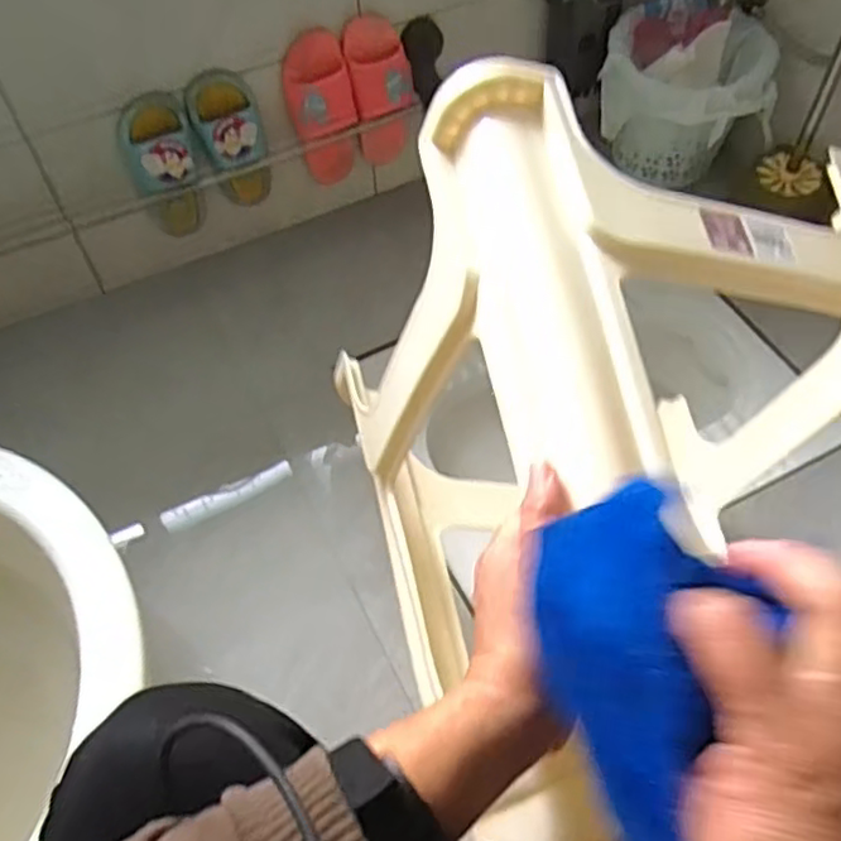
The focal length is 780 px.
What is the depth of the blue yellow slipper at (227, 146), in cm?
106.9
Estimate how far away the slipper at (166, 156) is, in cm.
104.9
